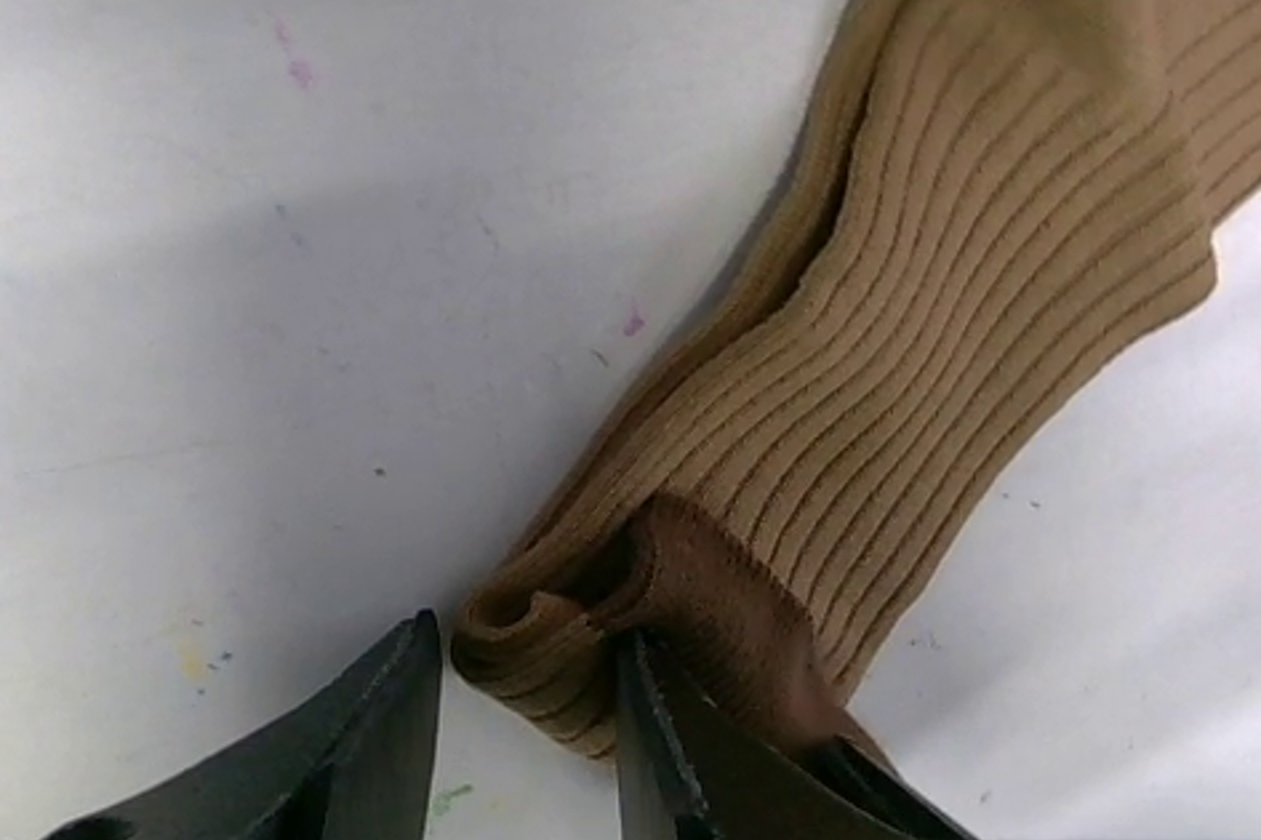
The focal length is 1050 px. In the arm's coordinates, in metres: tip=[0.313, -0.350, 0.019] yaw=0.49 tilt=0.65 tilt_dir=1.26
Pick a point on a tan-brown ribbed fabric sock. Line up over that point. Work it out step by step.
Tan-brown ribbed fabric sock: at (1075, 62)
Spot straight below the gripper: (522, 645)
Offset right in the image ≈ 0.086 m
Offset up in the image ≈ 0.076 m
Image right, in the arm's axes = (cos(yaw), sin(yaw)) = (cos(0.49), sin(0.49)) = (0.882, 0.471)
Image up, in the arm's axes = (-sin(yaw), cos(yaw)) = (-0.471, 0.882)
Move = offset right * image right + offset up * image up = 0.086 * (0.882, 0.471) + 0.076 * (-0.471, 0.882) = (0.040, 0.108) m
New position = tip + move = (0.313, -0.350) + (0.040, 0.108) = (0.353, -0.242) m
Distance to move = sqrt(0.040^2 + 0.108^2) = 0.115 m
Lined up to begin with (within 0.02 m)? 0.115 >= 0.02, so no
